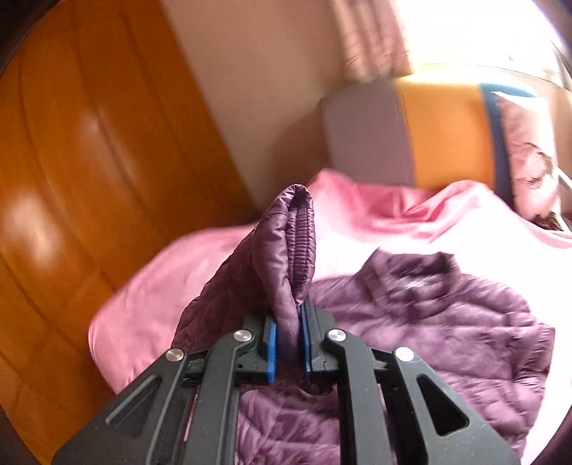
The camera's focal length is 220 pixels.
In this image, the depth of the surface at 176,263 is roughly 28 inches.
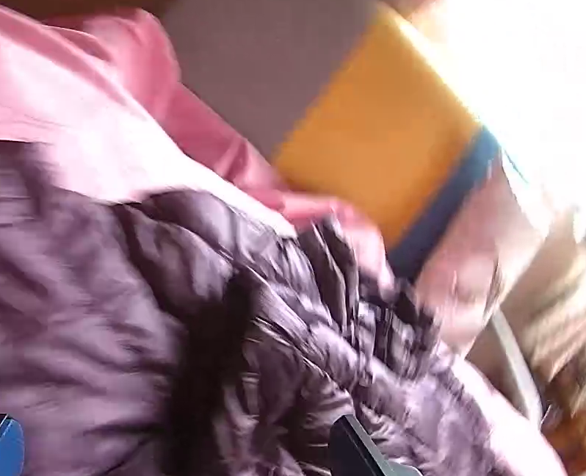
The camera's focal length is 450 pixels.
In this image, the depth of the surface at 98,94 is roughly 15 inches.
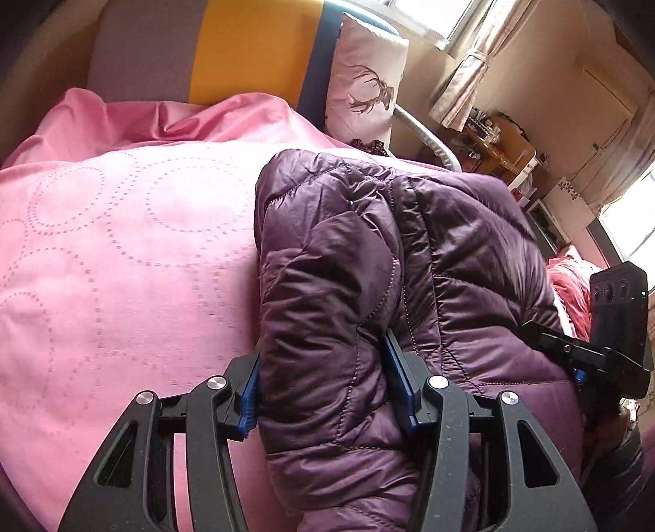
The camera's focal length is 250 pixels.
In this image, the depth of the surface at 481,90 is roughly 48 inches.
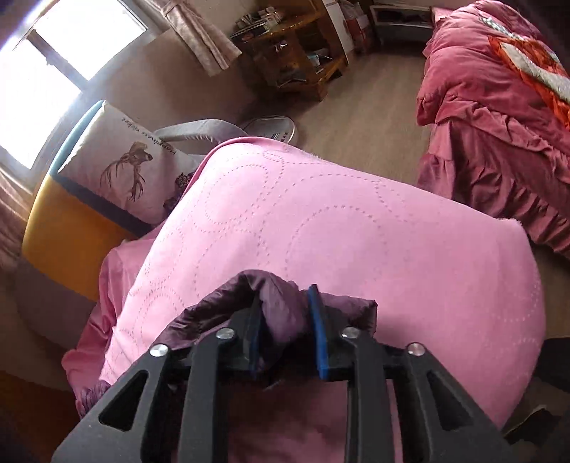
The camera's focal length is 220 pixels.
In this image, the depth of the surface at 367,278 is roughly 7 inches.
